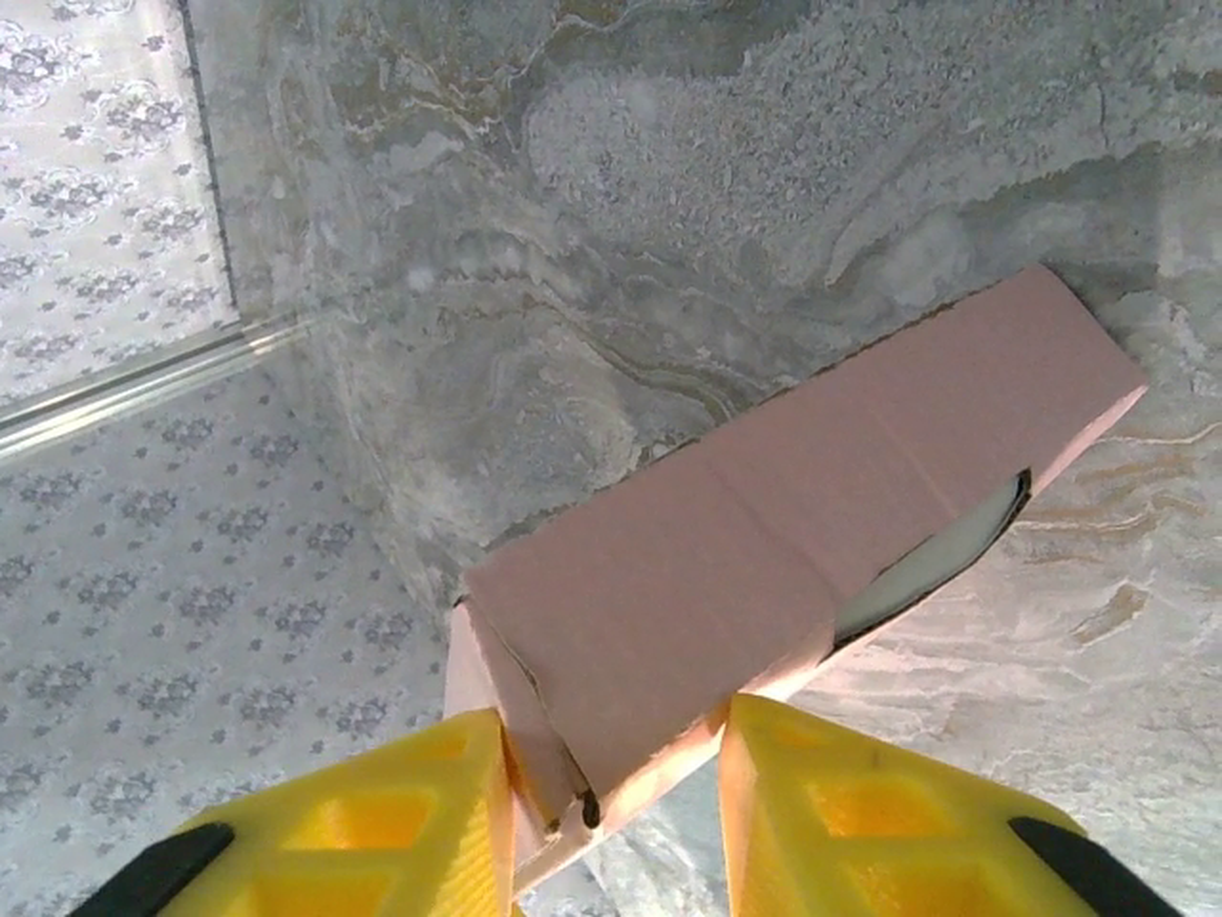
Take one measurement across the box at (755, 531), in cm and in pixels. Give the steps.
True size ≈ 3.5 cm
Endpoints: (691, 446), (840, 645)
Apparent size = sqrt((840 - 691)^2 + (645 - 446)^2) = 249 px
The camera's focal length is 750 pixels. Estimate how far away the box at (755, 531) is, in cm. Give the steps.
Depth = focal length * true size / apparent size = 750 * 3.5 / 249 = 10.5 cm
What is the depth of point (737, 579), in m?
0.098
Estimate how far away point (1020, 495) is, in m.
0.127
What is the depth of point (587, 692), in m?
0.087
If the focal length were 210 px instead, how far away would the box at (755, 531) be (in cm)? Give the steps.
Depth = focal length * true size / apparent size = 210 * 3.5 / 249 = 3.0 cm
